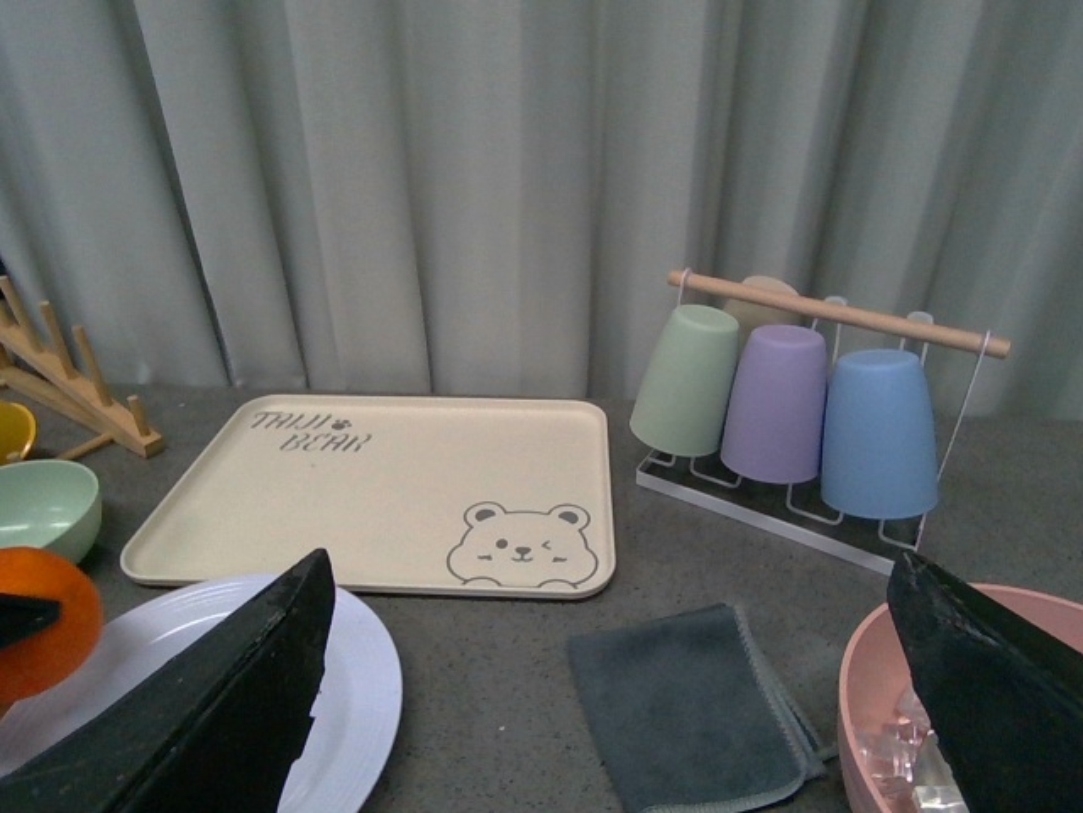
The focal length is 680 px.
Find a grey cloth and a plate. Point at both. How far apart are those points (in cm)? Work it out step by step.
Grey cloth: pixel (698, 729), depth ≈ 38.2 cm
Plate: pixel (359, 702), depth ≈ 38.2 cm
Gap across the image ≈ 19.3 cm
Depth gap = 38.2 - 38.2 = 0.0 cm
Distance = √(gap across the image² + depth gap²) = √(19.3² + 0.0²) = 19.3 cm
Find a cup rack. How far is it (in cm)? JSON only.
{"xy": [791, 512], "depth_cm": 55.1}
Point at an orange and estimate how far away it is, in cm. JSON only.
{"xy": [43, 659], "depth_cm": 34.6}
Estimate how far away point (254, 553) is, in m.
0.526
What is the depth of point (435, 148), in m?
0.618
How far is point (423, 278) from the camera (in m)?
0.699
